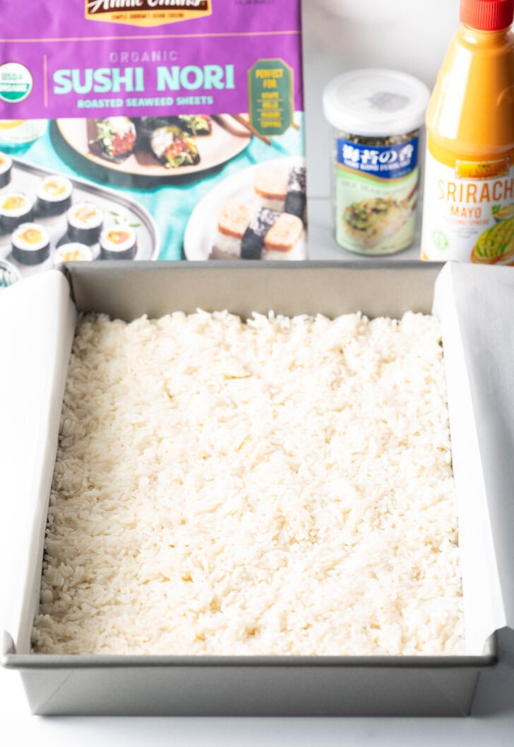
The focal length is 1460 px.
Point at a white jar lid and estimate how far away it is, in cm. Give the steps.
Location: (375, 102)
Edges: (323, 102), (427, 103)
Size in the image = sqrt((427 - 323)**2 + (103 - 102)**2) = 104 px
Real size ~ 6.0 cm
Distance from the camera = focal length * real size / size in the image = 1460 * 6.0 / 104 = 84.2 cm
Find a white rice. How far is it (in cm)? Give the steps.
Location: (253, 490)
Edges: (51, 506), (450, 475)
Size in the image = sqrt((450 - 51)**2 + (506 - 475)**2) = 400 px
Real size ~ 19.8 cm
Distance from the camera = focal length * real size / size in the image = 1460 * 19.8 / 400 = 72.3 cm
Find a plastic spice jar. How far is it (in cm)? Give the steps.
Location: (375, 157)
Edges: (373, 254), (375, 69)
Size in the image = sqrt((375 - 373)**2 + (254 - 69)**2) = 185 px
Real size ~ 10.7 cm
Distance from the camera = focal length * real size / size in the image = 1460 * 10.7 / 185 = 84.4 cm
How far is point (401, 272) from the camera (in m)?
0.787
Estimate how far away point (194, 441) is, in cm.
74.7
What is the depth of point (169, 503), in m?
0.716
